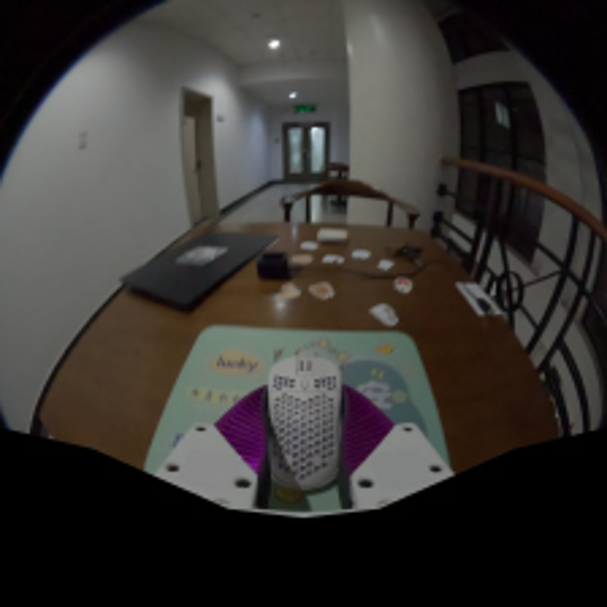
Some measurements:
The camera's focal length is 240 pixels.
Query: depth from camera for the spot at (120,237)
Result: Depth: 1.579m.
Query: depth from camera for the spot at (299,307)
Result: Depth: 0.331m.
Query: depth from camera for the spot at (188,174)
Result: Depth: 2.764m.
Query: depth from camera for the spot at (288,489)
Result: Depth: 0.131m.
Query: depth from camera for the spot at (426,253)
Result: Depth: 0.500m.
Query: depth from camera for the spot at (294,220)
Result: Depth: 3.459m.
